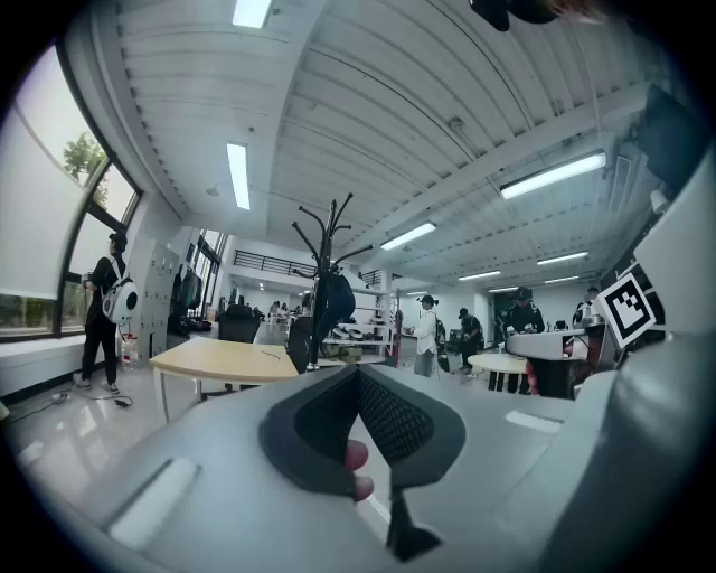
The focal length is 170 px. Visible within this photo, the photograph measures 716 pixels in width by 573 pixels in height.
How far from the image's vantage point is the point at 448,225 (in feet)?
8.726

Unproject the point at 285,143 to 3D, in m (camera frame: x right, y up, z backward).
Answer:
(-0.761, 1.516, -1.404)

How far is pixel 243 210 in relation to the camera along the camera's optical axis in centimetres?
251.7

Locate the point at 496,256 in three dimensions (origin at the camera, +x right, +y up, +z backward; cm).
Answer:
(348.6, 72.5, -350.6)

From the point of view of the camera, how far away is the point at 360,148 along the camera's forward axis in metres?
1.474

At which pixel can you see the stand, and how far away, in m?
(326,241), 0.734 m

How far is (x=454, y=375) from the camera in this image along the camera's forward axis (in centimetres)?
305.8

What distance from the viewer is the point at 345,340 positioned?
352.0 cm

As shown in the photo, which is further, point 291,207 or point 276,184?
point 291,207

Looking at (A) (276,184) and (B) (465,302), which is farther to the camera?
(B) (465,302)

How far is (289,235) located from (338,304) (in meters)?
3.501

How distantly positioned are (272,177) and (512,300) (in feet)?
22.367

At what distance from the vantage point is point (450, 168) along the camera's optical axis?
5.072 feet

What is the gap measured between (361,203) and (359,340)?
9.276ft

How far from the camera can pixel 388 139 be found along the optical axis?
4.372ft

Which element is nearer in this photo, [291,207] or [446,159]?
[446,159]

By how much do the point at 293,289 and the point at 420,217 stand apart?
4.211m

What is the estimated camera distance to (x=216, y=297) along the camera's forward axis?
15.782 feet
